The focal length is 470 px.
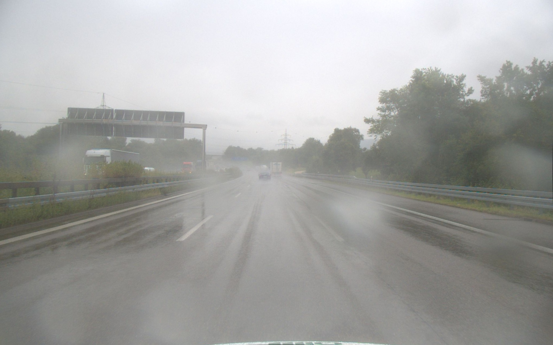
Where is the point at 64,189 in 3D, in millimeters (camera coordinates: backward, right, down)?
(-16190, -7540, 651)

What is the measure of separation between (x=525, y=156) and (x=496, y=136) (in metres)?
3.53

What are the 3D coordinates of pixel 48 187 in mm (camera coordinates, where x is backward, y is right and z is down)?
(-16063, -8041, 586)

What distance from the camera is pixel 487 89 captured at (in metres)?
66.5

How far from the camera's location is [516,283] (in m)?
6.50

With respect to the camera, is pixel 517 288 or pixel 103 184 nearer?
pixel 517 288

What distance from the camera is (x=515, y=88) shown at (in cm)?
6934

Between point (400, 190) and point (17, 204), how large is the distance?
26835mm

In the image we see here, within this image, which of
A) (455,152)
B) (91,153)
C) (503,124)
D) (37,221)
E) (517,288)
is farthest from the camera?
(91,153)

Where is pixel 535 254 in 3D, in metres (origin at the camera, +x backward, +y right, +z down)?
(-8.79, 4.81, 1.53)

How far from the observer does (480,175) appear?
39863mm

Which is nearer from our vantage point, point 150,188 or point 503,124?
point 150,188

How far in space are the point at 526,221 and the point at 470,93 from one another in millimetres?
54854

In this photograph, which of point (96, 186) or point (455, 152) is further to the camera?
point (455, 152)

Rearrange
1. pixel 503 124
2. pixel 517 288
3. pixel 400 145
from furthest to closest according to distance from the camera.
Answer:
1. pixel 400 145
2. pixel 503 124
3. pixel 517 288

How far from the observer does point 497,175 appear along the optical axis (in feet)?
131

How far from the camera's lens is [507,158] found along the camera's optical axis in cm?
4176

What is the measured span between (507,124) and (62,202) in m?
39.3

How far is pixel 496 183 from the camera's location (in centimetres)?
3635

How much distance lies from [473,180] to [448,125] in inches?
676

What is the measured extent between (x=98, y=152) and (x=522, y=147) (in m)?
47.2

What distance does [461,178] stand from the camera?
45395 mm

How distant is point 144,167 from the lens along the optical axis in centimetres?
2695
